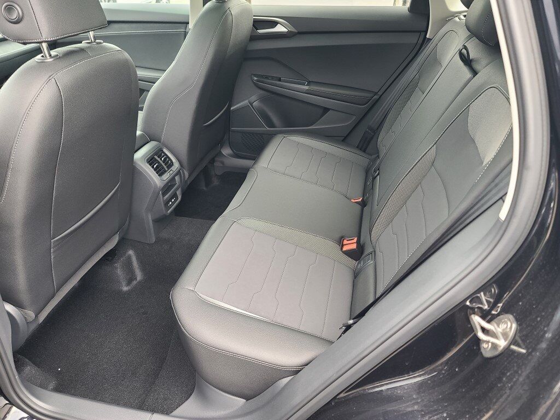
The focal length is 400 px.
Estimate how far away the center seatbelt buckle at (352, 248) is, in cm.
121.0
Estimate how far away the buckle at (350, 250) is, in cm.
121.0
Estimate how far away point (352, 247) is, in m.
1.192
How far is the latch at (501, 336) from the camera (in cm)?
56.3
